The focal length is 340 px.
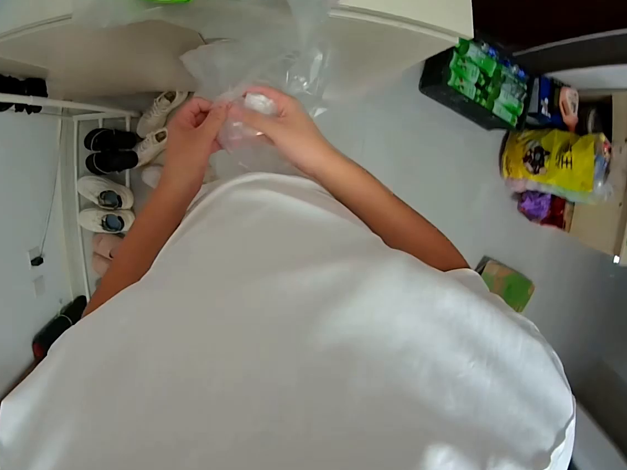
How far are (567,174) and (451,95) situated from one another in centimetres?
61.9

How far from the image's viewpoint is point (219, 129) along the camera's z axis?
0.405 m

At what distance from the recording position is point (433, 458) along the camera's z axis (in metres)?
0.154

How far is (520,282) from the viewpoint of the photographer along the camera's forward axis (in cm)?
159.6

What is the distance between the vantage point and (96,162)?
46.42 inches

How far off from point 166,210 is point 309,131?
20.4 centimetres

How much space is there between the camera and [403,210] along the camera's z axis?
42.5 cm

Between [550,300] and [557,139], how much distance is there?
0.930 m

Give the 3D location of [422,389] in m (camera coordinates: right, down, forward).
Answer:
(0.076, 0.102, 0.204)

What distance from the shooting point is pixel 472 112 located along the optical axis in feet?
4.605

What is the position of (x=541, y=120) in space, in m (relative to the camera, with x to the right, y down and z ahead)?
(1.070, -0.522, 1.251)

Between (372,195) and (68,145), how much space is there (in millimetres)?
1505

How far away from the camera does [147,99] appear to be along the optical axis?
1207mm

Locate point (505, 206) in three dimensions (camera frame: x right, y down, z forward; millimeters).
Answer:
(1002, -149, 1570)

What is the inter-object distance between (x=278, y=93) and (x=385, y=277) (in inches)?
11.33

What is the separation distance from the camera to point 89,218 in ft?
4.048

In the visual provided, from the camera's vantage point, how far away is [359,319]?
237 mm
